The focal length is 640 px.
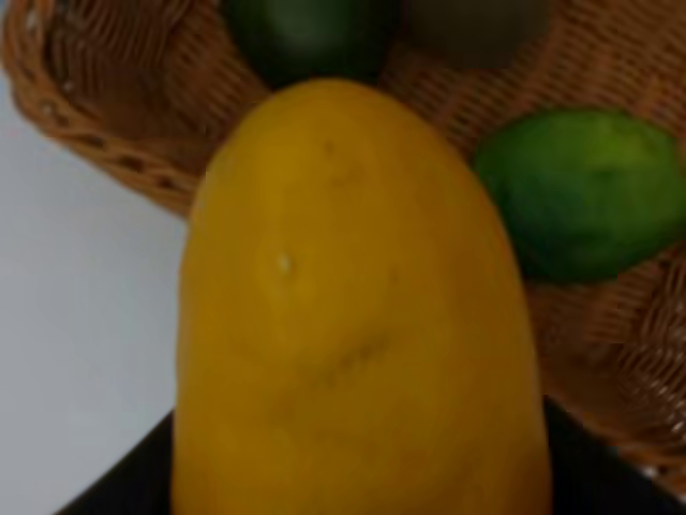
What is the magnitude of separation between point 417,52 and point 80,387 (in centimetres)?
20.1

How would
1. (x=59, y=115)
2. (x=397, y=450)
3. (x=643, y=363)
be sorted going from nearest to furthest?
(x=397, y=450) → (x=59, y=115) → (x=643, y=363)

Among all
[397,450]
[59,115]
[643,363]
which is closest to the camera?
[397,450]

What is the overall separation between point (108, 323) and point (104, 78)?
101mm

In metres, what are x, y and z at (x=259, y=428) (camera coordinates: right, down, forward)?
(-0.009, 0.019, 0.073)

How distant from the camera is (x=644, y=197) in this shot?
22.2cm

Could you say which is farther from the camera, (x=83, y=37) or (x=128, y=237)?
(x=128, y=237)

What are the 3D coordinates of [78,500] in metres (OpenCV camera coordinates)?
(-0.034, 0.030, 0.084)

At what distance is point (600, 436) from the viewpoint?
0.214m

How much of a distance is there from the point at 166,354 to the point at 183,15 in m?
0.142

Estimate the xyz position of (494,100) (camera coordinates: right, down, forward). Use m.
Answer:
(0.066, -0.071, 0.282)

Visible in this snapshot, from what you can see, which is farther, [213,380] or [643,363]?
[643,363]

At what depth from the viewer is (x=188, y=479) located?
83 mm

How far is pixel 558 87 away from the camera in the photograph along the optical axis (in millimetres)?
286

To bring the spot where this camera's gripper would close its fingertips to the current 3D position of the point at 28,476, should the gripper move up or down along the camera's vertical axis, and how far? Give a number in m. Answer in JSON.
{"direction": "down", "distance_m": 0.056}

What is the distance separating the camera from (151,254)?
0.279 metres

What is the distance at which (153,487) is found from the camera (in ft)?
0.283

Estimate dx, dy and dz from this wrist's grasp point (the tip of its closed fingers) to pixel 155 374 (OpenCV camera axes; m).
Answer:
(-0.083, 0.017, 0.155)

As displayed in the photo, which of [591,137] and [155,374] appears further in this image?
[155,374]

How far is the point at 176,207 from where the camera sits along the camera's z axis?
0.208m

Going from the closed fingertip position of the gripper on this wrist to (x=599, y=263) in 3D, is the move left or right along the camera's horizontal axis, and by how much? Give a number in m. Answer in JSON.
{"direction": "right", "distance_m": 0.088}

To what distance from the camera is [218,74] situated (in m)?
0.272

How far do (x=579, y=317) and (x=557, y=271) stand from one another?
43 millimetres

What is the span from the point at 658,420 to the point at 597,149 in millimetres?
99

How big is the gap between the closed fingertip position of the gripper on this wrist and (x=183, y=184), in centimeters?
11.8

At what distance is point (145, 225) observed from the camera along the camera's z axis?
0.917ft

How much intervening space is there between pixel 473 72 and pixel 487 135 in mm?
28
